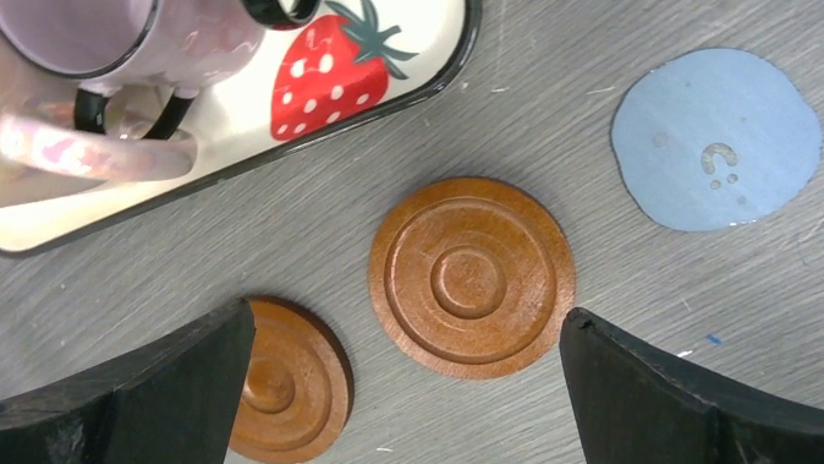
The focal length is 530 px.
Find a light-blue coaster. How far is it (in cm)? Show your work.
Location: (717, 135)
Edges: (675, 59), (756, 220)
Span in pixels = √((756 - 675)² + (220 - 59)²) = 180 px
True span ≈ 8.5 cm
Depth = focal length × true span / span in pixels = 530 × 8.5 / 180 = 25.0 cm
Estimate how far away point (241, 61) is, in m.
0.28
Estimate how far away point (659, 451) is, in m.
0.09
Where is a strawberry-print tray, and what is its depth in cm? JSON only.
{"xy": [335, 74], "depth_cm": 27.5}
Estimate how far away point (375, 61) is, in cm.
26.9
